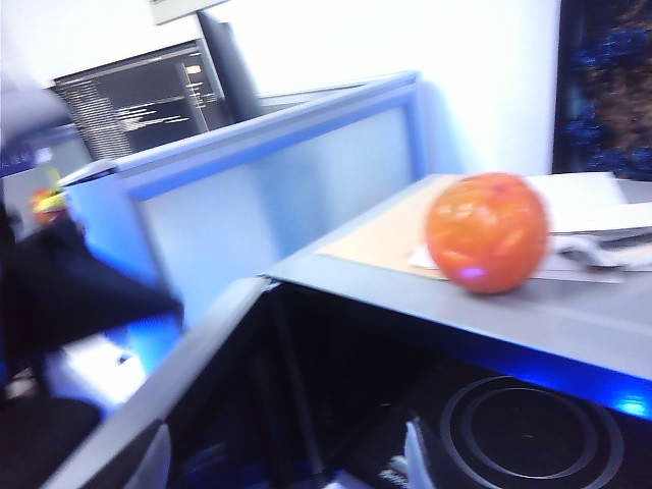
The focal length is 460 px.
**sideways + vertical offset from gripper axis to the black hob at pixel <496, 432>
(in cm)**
Shift 17.1 centimeters right and 32.9 centimeters down.

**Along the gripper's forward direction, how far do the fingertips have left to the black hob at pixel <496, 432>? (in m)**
Approx. 0.244 meters.

